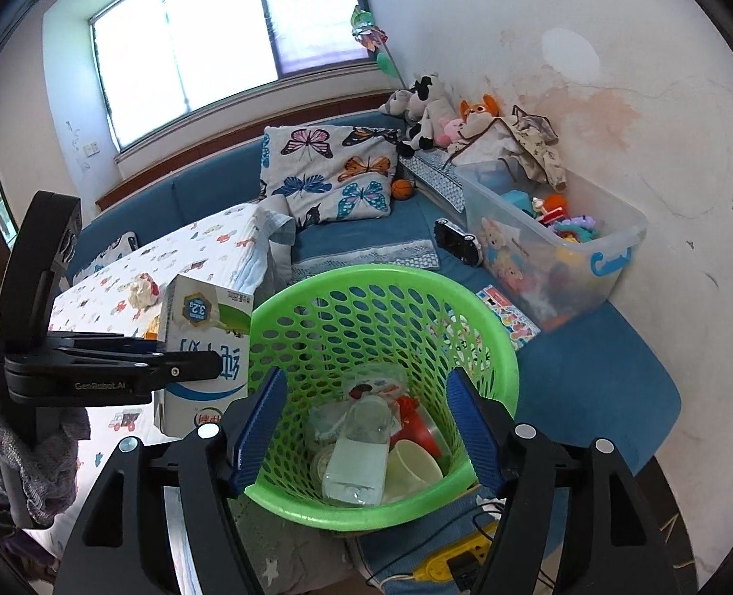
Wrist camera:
| black toy car pixel | x=459, y=240 |
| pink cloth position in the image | Not in the image. |
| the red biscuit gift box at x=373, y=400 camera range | No red biscuit gift box visible. |
| butterfly pillow (x, y) | x=335, y=171 |
| the carton range from camera | 18.3 centimetres. |
